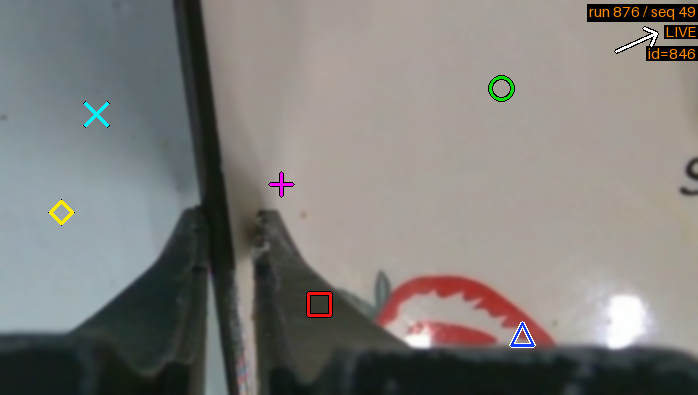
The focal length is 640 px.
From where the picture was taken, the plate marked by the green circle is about 15.8 centimetres away.
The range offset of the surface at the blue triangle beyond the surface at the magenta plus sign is 3.8 centimetres.
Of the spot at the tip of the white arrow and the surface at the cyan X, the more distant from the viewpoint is the spot at the tip of the white arrow.
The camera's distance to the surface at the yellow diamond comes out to 14.8 centimetres.
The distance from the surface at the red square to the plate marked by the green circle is 8.7 centimetres.
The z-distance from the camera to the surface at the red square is 9.3 centimetres.
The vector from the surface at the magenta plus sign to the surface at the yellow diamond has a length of 5.4 centimetres.
